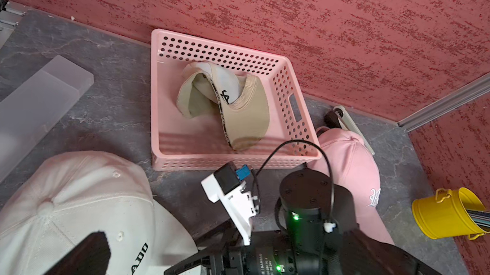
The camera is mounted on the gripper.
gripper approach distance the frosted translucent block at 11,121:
24.2 centimeters
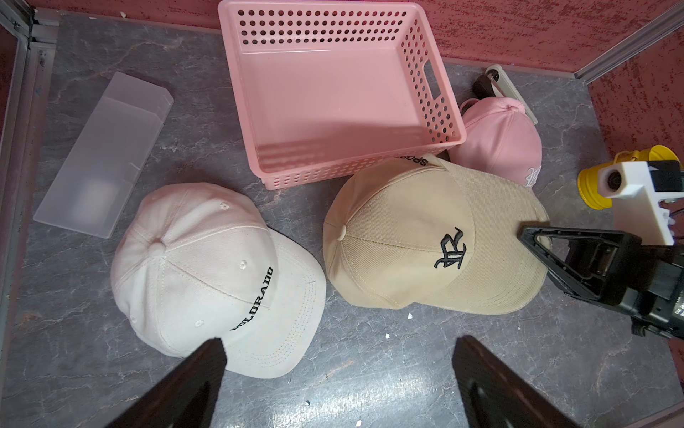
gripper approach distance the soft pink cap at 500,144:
33.4 centimeters
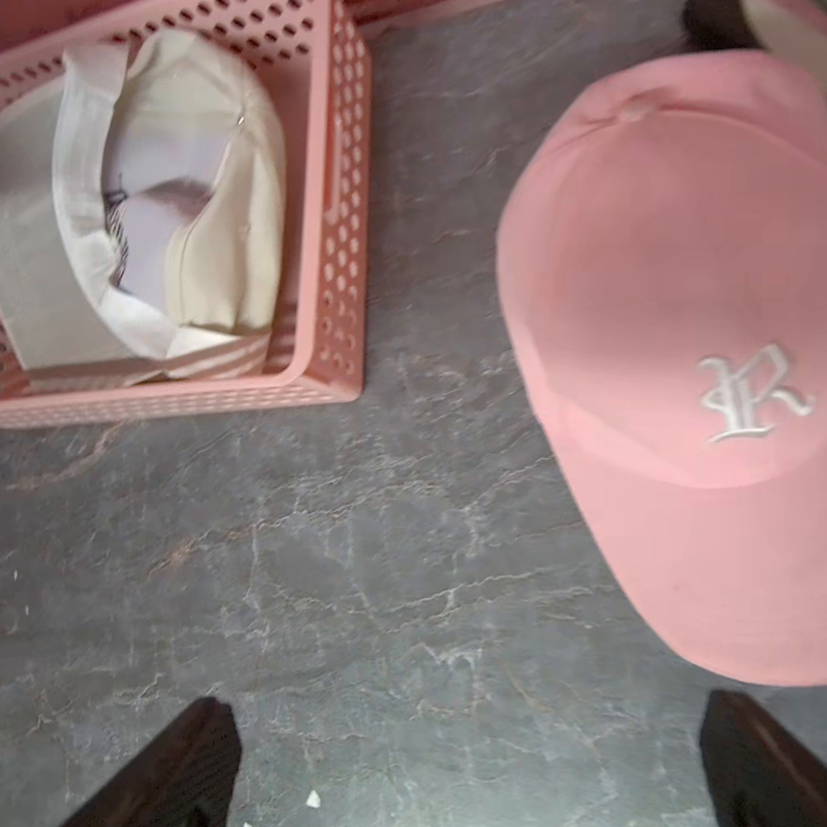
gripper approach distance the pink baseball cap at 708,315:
13.8 centimeters
